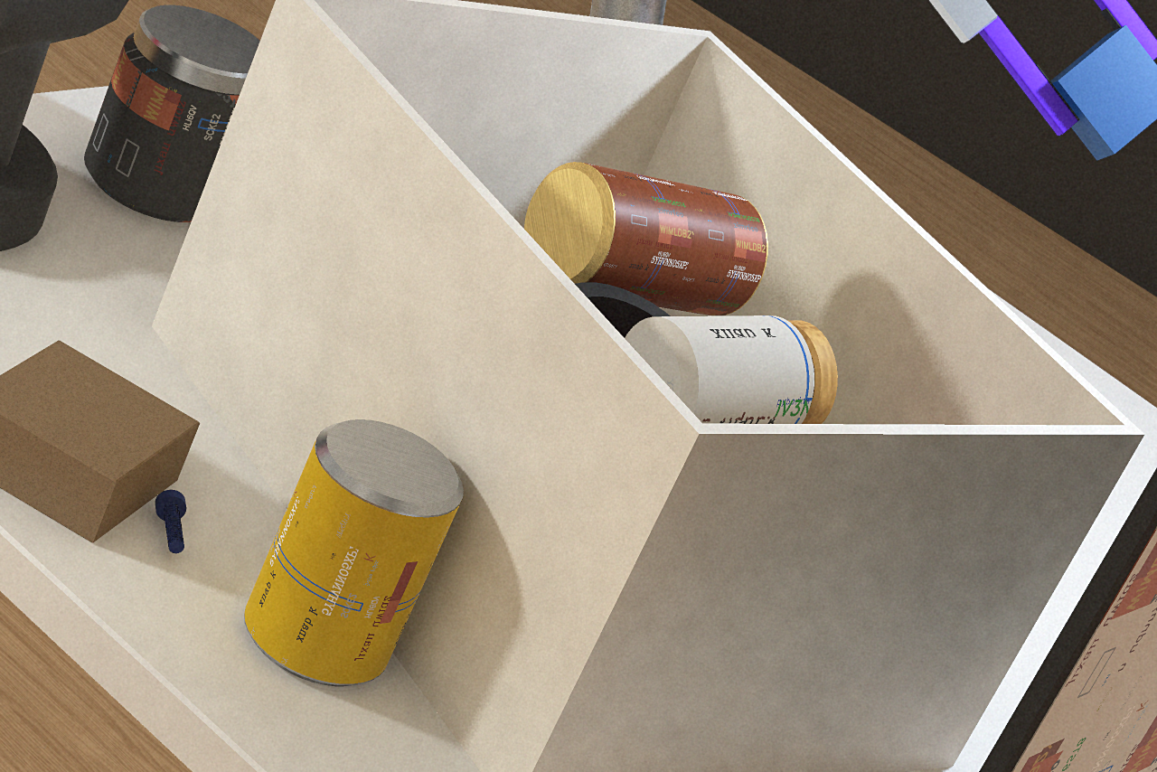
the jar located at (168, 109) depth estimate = 1.7 m
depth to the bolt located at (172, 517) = 1.4 m
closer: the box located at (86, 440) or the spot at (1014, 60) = The box located at (86, 440)
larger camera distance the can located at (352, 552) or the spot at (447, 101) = The spot at (447, 101)
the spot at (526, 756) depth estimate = 1.3 m
